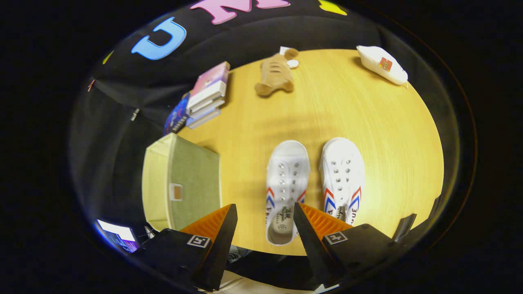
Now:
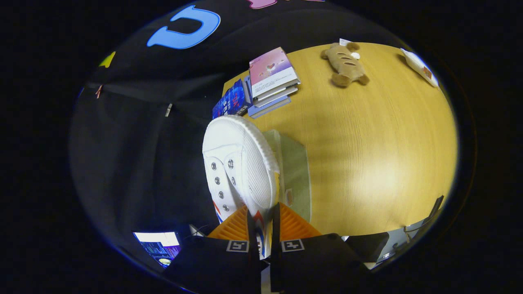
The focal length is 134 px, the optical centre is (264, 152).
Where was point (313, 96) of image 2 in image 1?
[238, 108]
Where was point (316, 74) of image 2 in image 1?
[249, 86]
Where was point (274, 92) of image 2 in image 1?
[204, 104]
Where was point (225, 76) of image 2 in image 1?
[187, 88]
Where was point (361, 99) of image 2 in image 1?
[281, 107]
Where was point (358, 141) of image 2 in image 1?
[267, 150]
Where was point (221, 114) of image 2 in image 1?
[169, 123]
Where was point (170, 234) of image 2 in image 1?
[126, 229]
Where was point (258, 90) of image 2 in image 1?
[192, 102]
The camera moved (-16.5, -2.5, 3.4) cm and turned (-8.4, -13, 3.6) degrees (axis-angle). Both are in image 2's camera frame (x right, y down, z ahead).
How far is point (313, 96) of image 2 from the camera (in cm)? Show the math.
Match in image 1: (238, 108)
Lens distortion: too large to triangulate
Depth by eye: about 38.0 cm
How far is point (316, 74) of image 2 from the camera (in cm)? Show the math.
Match in image 1: (249, 86)
Lens distortion: too large to triangulate
Depth by eye: about 37.8 cm
